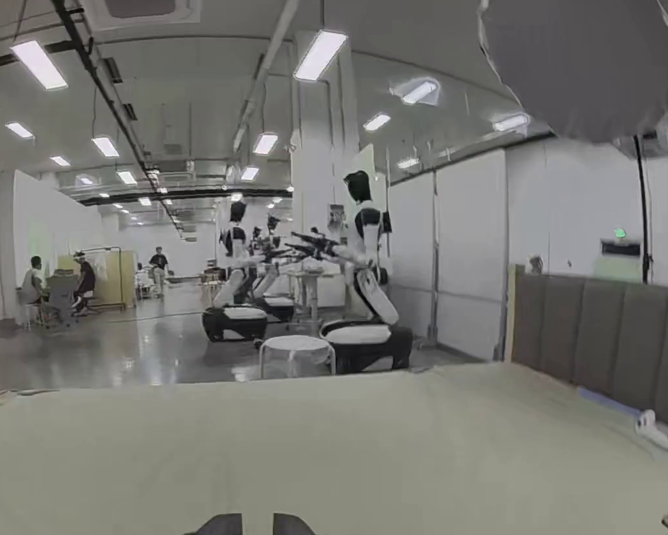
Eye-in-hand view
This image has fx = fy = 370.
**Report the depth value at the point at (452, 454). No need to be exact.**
2 feet

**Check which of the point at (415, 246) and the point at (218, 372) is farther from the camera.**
the point at (415, 246)

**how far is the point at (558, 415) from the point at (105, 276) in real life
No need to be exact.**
25 feet

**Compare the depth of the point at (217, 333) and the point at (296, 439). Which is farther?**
the point at (217, 333)

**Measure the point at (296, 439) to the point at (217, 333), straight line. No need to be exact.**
11 feet

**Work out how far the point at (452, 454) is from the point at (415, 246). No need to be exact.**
12 feet

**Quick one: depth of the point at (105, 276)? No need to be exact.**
21 feet

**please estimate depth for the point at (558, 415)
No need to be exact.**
3 feet

